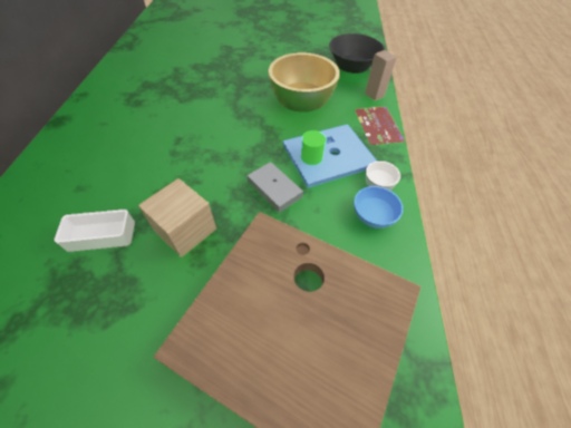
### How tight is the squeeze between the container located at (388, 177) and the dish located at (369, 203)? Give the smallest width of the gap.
6 millimeters

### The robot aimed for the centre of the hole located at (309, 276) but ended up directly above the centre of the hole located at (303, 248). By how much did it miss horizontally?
32 millimeters

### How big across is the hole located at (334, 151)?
17 millimeters

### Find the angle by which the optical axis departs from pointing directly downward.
35 deg

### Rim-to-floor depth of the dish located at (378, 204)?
15 millimeters

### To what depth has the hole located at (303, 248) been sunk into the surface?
7 millimeters

